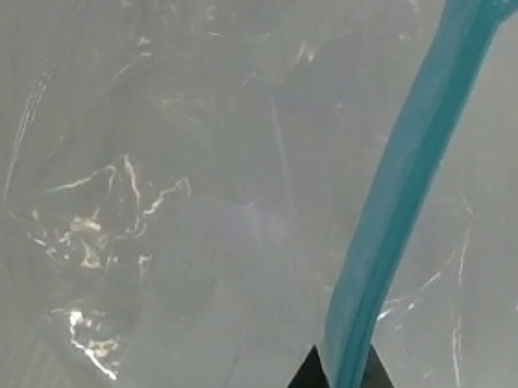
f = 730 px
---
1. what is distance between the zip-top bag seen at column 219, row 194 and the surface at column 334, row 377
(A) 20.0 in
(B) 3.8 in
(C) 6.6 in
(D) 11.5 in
C
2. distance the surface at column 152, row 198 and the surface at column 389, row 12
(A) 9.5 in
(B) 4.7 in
B
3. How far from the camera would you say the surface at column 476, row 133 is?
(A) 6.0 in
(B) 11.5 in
B
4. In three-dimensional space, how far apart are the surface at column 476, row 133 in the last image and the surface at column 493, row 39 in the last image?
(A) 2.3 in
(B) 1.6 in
B
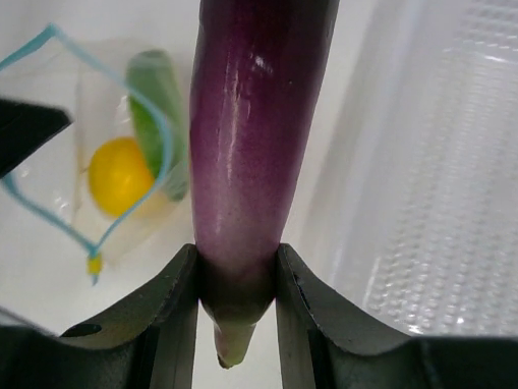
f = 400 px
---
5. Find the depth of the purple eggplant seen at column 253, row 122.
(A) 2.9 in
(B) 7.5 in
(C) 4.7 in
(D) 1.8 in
C
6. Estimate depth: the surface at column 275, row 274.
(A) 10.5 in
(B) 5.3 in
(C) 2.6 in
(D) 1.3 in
B
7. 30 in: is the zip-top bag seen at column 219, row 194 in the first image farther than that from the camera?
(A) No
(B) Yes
A
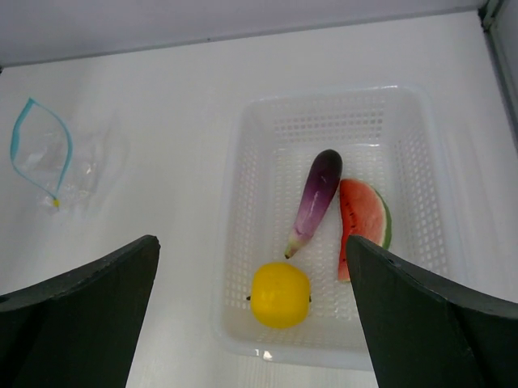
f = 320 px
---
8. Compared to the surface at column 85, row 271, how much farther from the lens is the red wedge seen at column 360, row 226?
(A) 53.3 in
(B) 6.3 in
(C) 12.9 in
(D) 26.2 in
C
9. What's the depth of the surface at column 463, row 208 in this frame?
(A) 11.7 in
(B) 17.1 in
B
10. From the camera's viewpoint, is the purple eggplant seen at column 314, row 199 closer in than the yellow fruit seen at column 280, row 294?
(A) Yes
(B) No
B
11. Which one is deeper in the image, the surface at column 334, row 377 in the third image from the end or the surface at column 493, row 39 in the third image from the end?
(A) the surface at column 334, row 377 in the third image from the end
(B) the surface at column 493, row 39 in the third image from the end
B
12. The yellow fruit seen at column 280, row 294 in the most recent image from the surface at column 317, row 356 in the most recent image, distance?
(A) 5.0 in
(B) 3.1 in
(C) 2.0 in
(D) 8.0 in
B
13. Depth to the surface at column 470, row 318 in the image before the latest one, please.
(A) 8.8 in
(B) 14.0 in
B
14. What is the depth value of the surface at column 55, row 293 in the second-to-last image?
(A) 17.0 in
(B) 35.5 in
A
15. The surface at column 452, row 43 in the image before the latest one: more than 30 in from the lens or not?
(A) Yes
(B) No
B
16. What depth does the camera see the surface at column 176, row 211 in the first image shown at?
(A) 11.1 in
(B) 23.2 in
A
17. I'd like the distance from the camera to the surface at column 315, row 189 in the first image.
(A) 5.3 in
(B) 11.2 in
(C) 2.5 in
B
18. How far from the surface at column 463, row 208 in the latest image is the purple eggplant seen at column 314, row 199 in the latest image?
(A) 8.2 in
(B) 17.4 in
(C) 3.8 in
A
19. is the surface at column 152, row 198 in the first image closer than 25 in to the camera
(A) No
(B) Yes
B
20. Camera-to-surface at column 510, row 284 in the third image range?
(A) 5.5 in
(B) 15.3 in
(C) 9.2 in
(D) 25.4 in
B
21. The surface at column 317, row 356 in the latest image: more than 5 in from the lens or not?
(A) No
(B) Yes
B
